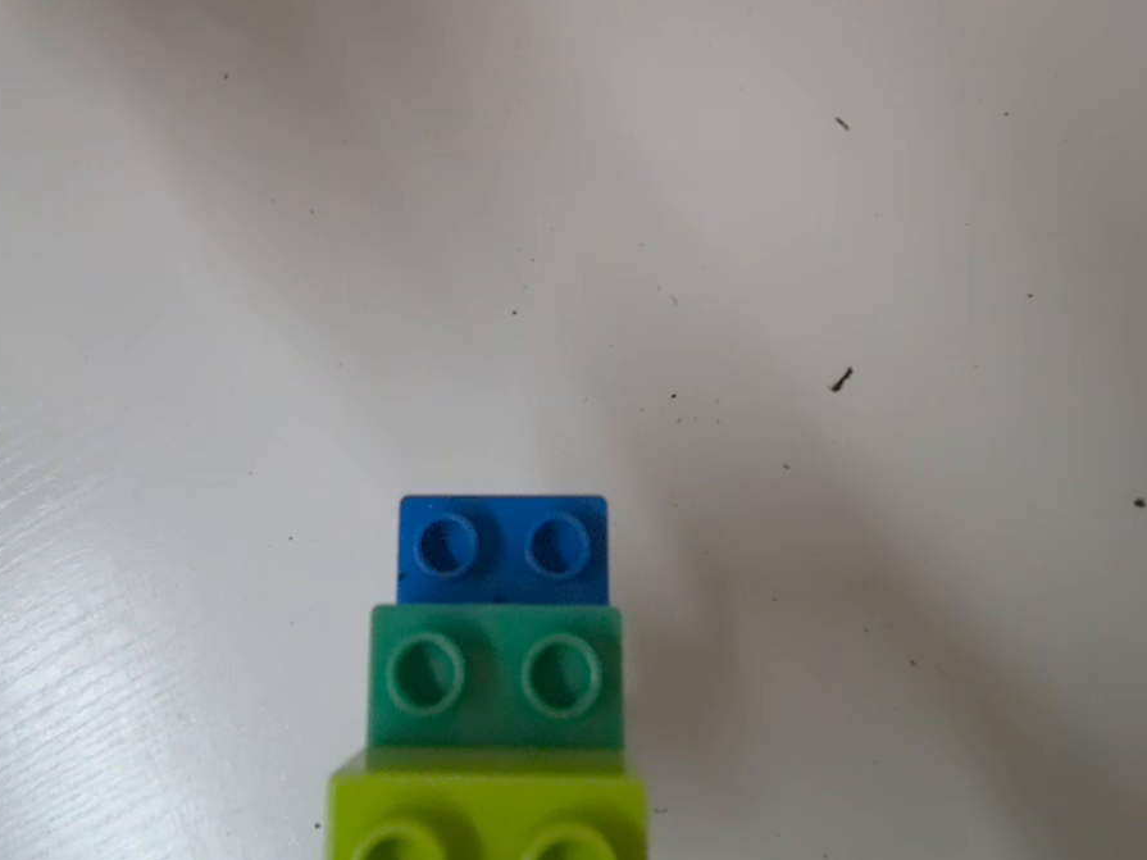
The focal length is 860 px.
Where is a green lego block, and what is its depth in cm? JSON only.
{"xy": [491, 849], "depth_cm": 8.3}
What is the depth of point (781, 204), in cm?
23.6
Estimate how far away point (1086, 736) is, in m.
0.208
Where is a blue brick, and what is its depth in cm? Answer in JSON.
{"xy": [515, 550], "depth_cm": 11.7}
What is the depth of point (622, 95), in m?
0.244
